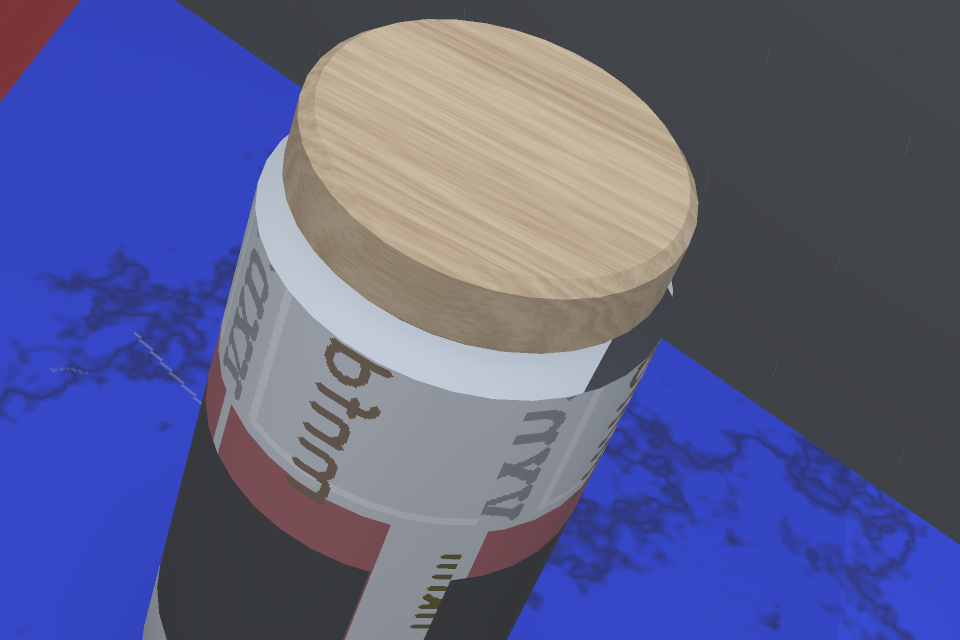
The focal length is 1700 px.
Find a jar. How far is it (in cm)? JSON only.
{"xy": [423, 341], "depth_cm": 24.0}
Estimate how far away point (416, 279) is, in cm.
23.1
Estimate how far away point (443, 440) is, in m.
0.247
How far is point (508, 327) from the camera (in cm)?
23.5
